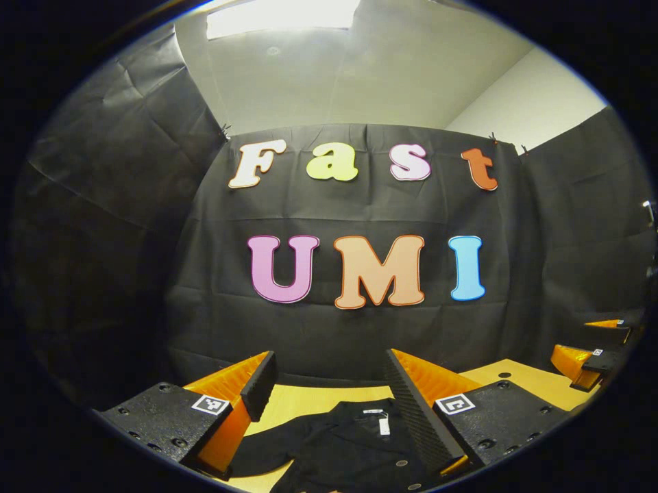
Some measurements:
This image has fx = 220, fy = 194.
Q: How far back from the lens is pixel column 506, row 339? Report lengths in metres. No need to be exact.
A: 0.53m.
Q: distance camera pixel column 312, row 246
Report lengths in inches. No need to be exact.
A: 32in.
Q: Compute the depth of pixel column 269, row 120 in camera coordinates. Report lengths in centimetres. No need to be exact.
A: 197cm.
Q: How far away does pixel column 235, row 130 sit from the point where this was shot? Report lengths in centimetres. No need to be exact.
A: 207cm.
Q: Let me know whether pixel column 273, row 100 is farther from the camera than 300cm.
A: No.
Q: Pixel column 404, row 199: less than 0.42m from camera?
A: No.
